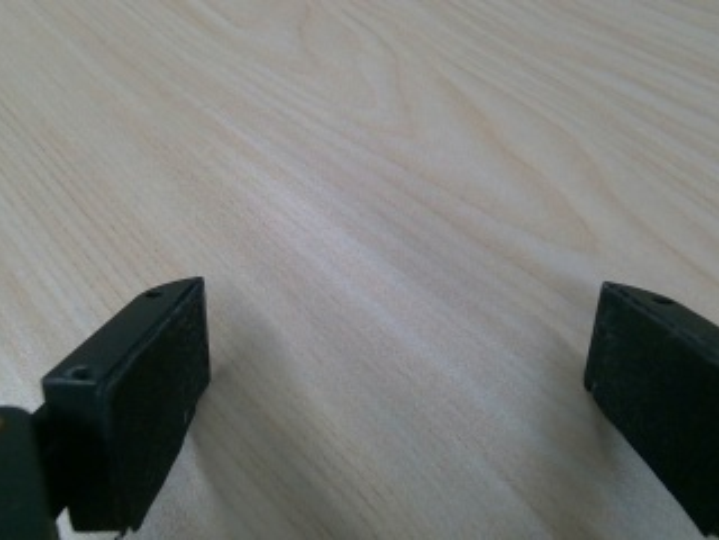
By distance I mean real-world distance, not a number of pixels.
How far does pixel (7, 217) sit from pixel (331, 124)? Roughly is fine.
Approximately 0.09 m.

Is pixel (7, 217) at a shallower depth than pixel (315, 403)?
Nope.

Is pixel (266, 196) nearer than 0.2 m to the camera or not?
Yep.

